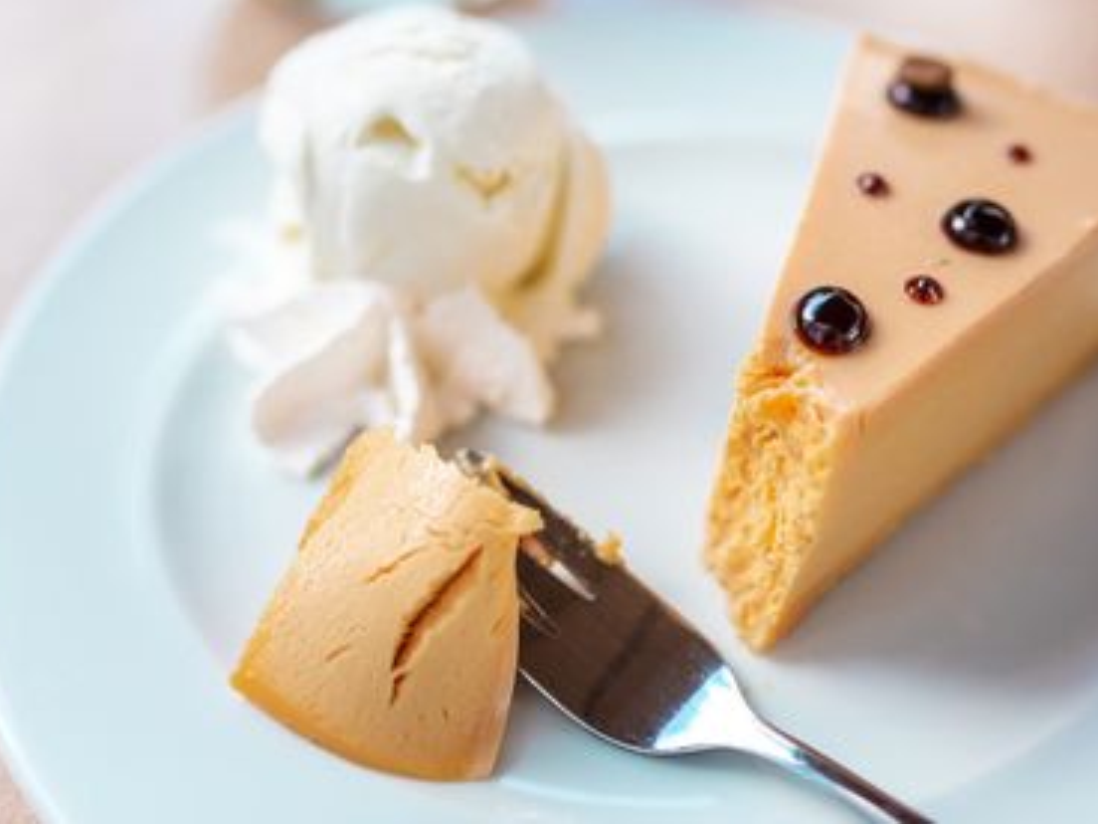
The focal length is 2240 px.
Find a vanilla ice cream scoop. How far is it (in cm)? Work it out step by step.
Pixel: (419, 231)
Edges: (401, 434), (455, 16)
Size in the image = √((455 - 401)² + (434 - 16)²) = 421 px
Physical size ≈ 6.4 cm
Distance from the camera = focal length × physical size / size in the image = 2240 × 6.4 / 421 = 34.1 cm
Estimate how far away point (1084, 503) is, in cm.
33.2
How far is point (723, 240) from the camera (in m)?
0.371
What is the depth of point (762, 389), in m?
0.308
